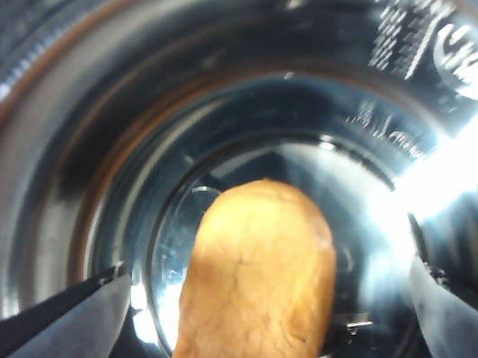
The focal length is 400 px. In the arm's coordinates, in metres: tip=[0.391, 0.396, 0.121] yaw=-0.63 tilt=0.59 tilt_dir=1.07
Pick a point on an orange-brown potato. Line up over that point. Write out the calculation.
Orange-brown potato: at (258, 288)
Going straight down, the gripper lands at: (272, 274)
Offset right in the picture ≈ -0.004 m
Offset up in the picture ≈ -0.004 m
Picture right, in the arm's axes = (cos(yaw), sin(yaw)) = (cos(-0.63), sin(-0.63)) = (0.808, -0.589)
Picture up, in the arm's axes = (-sin(yaw), cos(yaw)) = (0.589, 0.808)
Move = offset right × picture right + offset up × picture up = -0.004 × (0.808, -0.589) + (-0.004) × (0.589, 0.808) = (-0.006, -0.001) m
New position = tip + move = (0.391, 0.396) + (-0.006, -0.001) = (0.385, 0.395) m
Length of the move = √((-0.006)² + (-0.001)²) = 0.006 m
Lined up already (within 0.02 m)? 0.006 < 0.02, so yes
